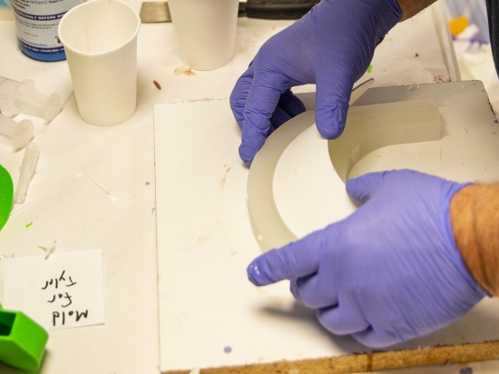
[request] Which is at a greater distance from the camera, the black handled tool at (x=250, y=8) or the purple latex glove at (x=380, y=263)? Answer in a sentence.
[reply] The black handled tool is farther.
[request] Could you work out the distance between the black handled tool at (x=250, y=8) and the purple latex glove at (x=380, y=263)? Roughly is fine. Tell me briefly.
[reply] Best guess: 17in.
